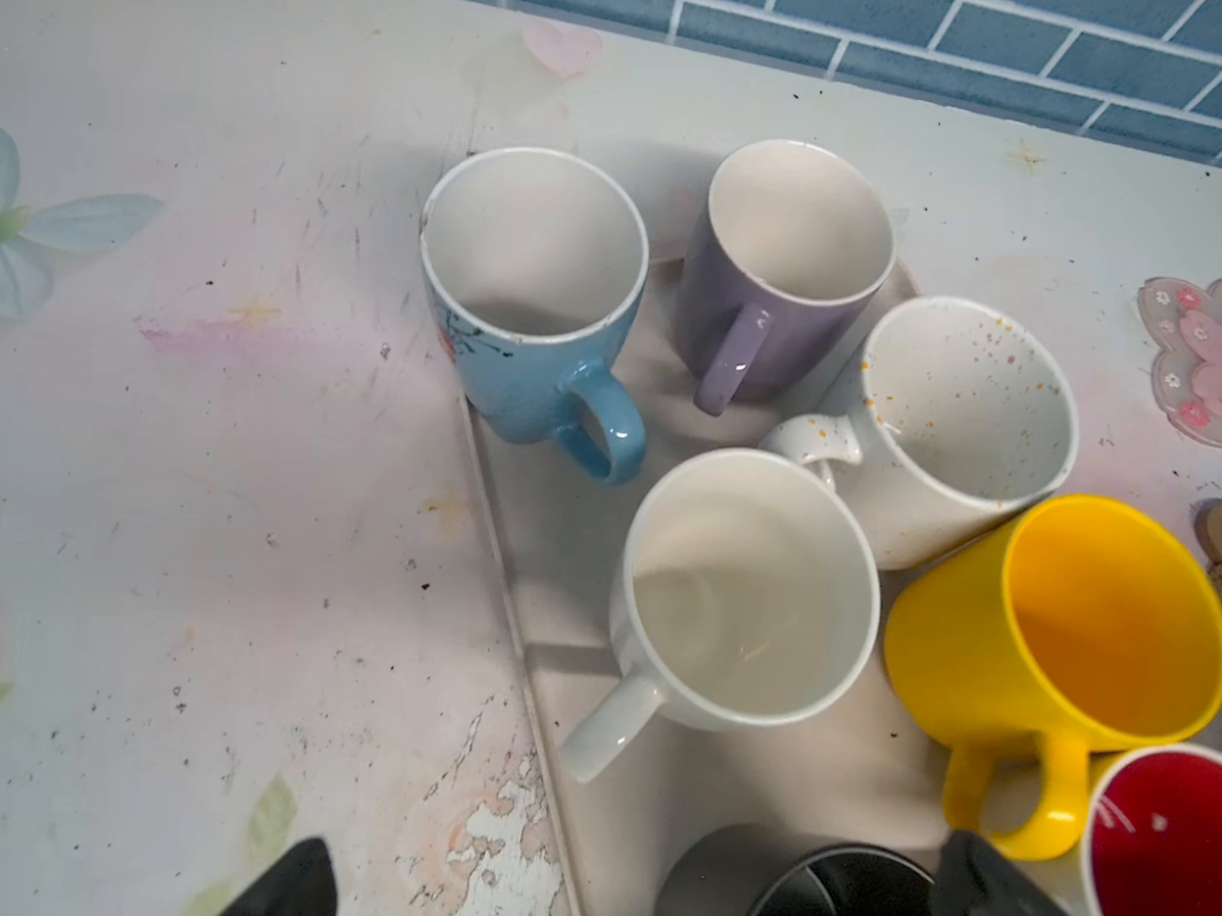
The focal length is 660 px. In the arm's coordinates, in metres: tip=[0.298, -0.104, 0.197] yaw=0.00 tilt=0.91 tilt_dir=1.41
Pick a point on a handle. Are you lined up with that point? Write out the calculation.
Handle: at (745, 336)
Spot straight below the gripper: (537, 806)
Gap right in the picture ~ 0.071 m
Gap up in the picture ~ 0.167 m
Picture right, in the arm's axes = (cos(yaw), sin(yaw)) = (cos(0.00), sin(0.00)) = (1.000, 0.000)
Picture up, in the arm's axes = (-sin(yaw), cos(yaw)) = (0.000, 1.000)
Move = gap right * picture right + gap up * picture up = 0.071 * (1.000, 0.000) + 0.167 * (0.000, 1.000) = (0.071, 0.167) m
Goal = tip + move = (0.298, -0.104) + (0.071, 0.167) = (0.369, 0.063) m
Length of the move = sqrt(0.071**2 + 0.167**2) = 0.181 m
Lined up (within 0.02 m)? 0.181 >= 0.02, so no
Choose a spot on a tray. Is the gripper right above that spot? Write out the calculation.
Tray: at (843, 773)
Spot straight below the gripper: (537, 806)
Gap right in the picture ~ 0.134 m
Gap up in the picture ~ 0.011 m
Picture right, in the arm's axes = (cos(yaw), sin(yaw)) = (cos(0.00), sin(0.00)) = (1.000, 0.000)
Picture up, in the arm's axes = (-sin(yaw), cos(yaw)) = (0.000, 1.000)
Move = gap right * picture right + gap up * picture up = 0.134 * (1.000, 0.000) + 0.011 * (0.000, 1.000) = (0.134, 0.011) m
Goal = tip + move = (0.298, -0.104) + (0.134, 0.011) = (0.432, -0.093) m
Length of the move = sqrt(0.134**2 + 0.011**2) = 0.134 m
Lined up (within 0.02 m)? 0.134 >= 0.02, so no
